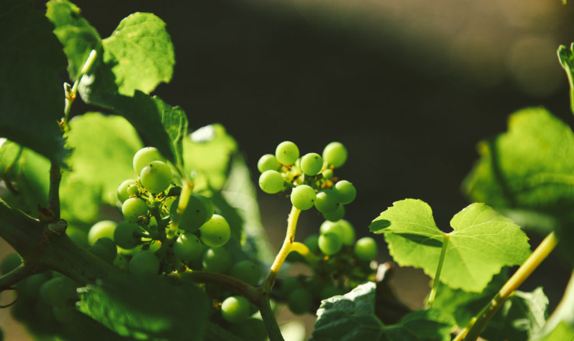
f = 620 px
need width of the grape cluster @ (308,178)
Give it in cm. A rough figure will do. Return JSON.

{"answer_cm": 4}

need width of the green grape @ (58,291)
Give it in cm. A rough figure will do. Return JSON.

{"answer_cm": 1}

need width of the unripe green grape @ (190,213)
Give it in cm. A rough figure will do. Return JSON.

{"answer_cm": 1}

